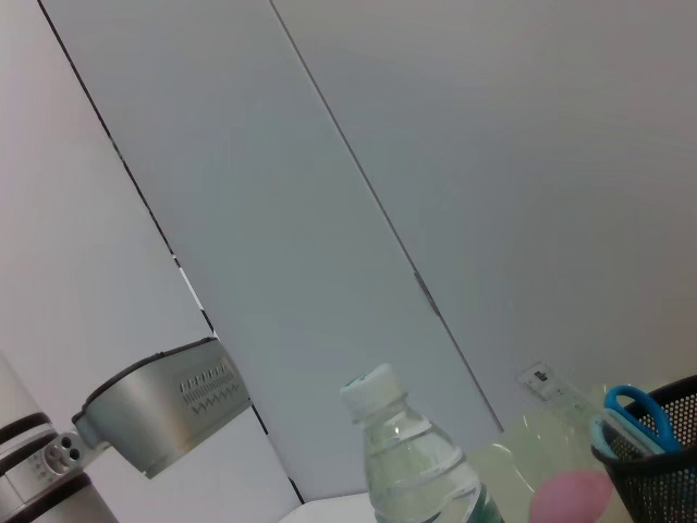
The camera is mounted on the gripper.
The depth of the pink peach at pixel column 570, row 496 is 15.9 inches.
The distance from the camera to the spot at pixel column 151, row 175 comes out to 35.7 inches.
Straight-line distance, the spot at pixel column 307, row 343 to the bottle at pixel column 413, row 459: 18.3 inches.
